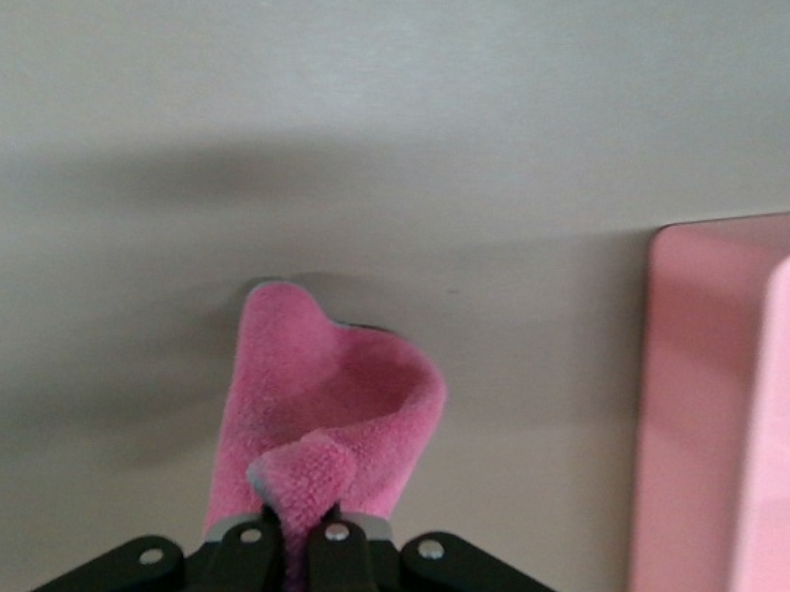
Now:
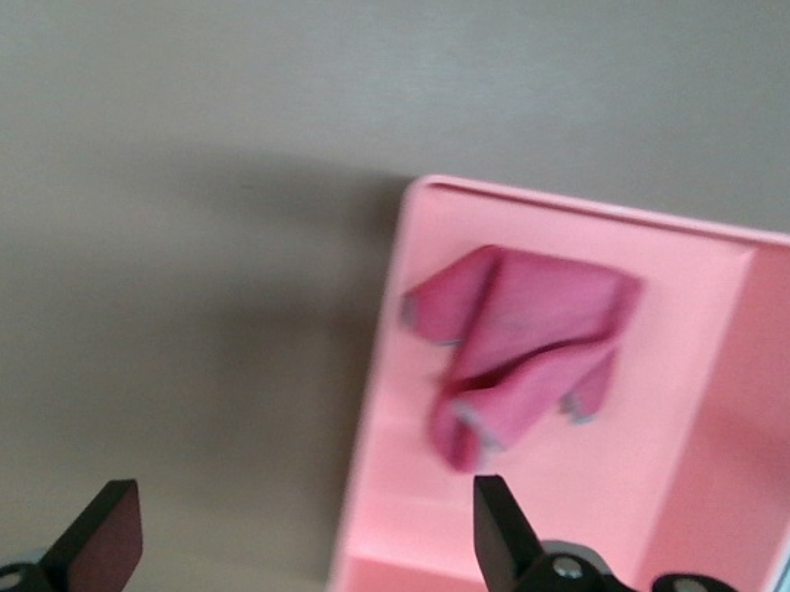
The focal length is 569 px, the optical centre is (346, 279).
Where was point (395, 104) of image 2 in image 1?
[608, 155]
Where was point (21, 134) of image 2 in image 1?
[163, 307]
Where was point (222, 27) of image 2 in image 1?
[388, 118]
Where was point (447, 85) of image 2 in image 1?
[664, 117]
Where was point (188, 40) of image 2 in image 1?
[350, 144]
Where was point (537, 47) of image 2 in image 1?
[759, 47]
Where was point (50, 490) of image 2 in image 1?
out of view
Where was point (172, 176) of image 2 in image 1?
[360, 305]
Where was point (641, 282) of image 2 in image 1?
out of view
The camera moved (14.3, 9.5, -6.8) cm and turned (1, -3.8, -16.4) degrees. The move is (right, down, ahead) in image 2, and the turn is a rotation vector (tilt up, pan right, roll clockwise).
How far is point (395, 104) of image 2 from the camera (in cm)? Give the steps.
Same point in image 1: (608, 155)
Lens distortion: small
Without the rotation = (608, 155) rotated by (-1, 3.8, 16.4) degrees = (678, 248)
Shift in x = 678 − 395 = 283 px
Pixels from centre = 678 − 346 = 332 px
Depth = (focal length × move right − pixels from centre × move ahead) / shift = (569 × 14.3 − 332 × (-6.8)) / 283 = (8136.7 − (-2257.6)) / 283 = 10394.3 / 283 = 36.7 cm
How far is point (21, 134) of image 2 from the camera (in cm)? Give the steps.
Same point in image 1: (163, 307)
Lens distortion: small
Without the rotation = (163, 307) rotated by (-1, 3.8, 16.4) degrees = (201, 270)
Shift in x = 201 − 21 = 180 px
Pixels from centre = 201 − 346 = -145 px
Depth = (focal length × move right − pixels from centre × move ahead) / shift = (569 × 14.3 − (-145) × (-6.8)) / 180 = (8136.7 − 986) / 180 = 7150.7 / 180 = 39.7 cm
